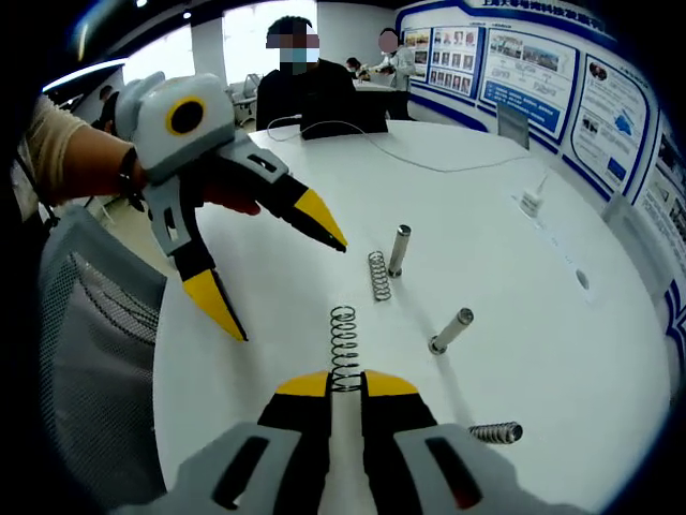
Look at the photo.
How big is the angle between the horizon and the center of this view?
49°.

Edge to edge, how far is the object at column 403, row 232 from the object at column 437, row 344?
2.8 inches.

